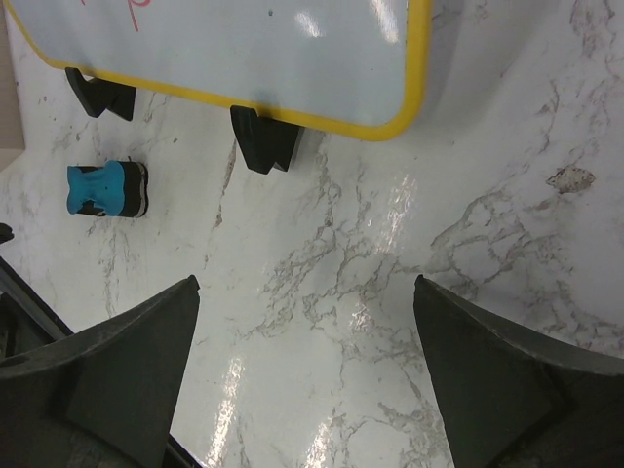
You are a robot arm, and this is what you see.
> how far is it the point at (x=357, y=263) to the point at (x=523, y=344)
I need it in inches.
3.8 in
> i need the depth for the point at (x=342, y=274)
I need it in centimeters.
18.0 cm
